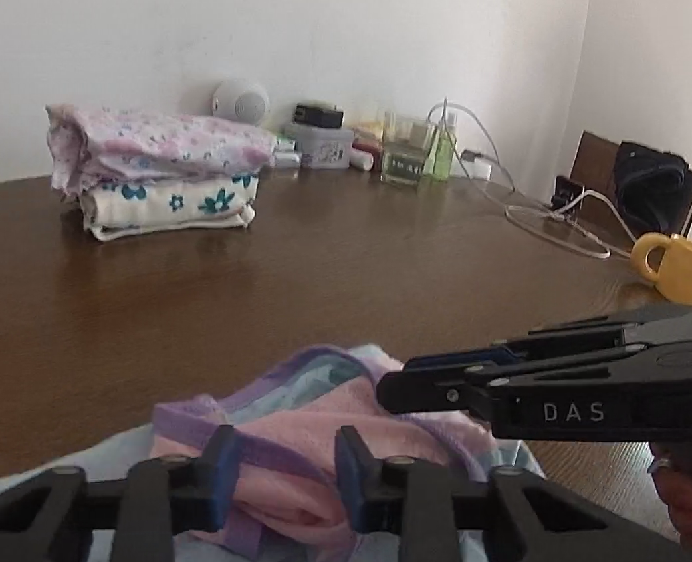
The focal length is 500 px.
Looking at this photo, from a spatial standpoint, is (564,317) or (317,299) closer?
(317,299)

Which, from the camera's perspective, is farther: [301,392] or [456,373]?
[301,392]

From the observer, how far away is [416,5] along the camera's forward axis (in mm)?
885

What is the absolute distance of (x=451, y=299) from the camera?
40.6cm

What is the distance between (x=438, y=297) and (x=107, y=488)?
1.125 feet

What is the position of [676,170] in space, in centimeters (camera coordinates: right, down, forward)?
(87.2, -30.2, 107.0)

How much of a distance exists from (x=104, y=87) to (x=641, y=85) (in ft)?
5.084

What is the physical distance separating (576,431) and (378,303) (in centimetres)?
24.6

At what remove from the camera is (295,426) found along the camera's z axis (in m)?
0.177

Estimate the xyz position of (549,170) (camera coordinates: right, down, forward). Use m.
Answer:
(0.701, -0.383, 1.582)

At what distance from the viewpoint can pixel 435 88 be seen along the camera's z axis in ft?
3.374

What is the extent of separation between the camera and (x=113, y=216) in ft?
1.233

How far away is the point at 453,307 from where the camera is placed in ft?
1.285

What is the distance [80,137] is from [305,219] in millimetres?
247

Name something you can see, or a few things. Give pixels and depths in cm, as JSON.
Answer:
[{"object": "brown table", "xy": [220, 291], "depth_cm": 34.2}, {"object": "yellow mug", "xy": [678, 264], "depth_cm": 55.6}]

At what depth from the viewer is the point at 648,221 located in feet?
3.790

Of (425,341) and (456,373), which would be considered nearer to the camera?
(456,373)

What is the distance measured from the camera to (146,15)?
563mm
